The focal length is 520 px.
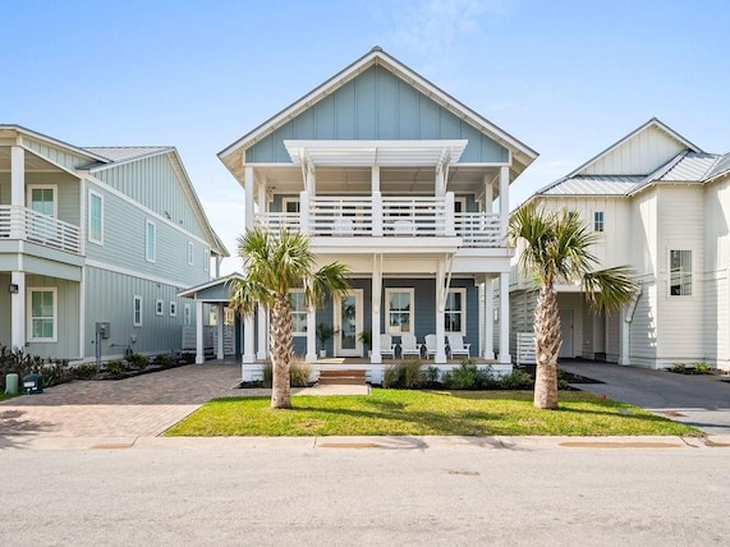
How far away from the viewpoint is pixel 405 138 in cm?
1601

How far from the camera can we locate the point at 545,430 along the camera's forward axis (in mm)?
9028

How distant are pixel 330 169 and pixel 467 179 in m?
4.72

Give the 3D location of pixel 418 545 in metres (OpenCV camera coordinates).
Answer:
(0.48, 2.42, 4.62)

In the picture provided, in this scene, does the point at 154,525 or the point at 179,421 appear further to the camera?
the point at 179,421

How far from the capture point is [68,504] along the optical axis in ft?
18.6

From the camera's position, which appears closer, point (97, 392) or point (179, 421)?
point (179, 421)

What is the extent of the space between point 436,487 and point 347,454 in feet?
6.62

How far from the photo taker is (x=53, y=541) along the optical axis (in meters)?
4.71

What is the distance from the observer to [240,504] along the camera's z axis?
5658mm

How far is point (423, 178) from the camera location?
57.2 ft

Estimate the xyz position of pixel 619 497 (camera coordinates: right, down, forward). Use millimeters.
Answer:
(2885, 2543, 5876)

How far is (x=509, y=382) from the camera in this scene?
1375 centimetres

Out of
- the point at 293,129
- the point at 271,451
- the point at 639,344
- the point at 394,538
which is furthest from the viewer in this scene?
the point at 639,344

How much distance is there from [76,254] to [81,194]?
2219mm

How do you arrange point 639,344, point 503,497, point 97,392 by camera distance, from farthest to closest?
point 639,344
point 97,392
point 503,497

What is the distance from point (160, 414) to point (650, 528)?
29.0 ft

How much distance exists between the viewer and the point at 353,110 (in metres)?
16.0

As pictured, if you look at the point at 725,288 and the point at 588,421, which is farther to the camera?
the point at 725,288

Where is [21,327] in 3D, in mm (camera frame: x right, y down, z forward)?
(-10004, 1578, 15139)

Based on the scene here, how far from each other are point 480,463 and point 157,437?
209 inches

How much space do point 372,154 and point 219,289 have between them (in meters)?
10.4

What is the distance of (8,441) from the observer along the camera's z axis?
28.3 feet
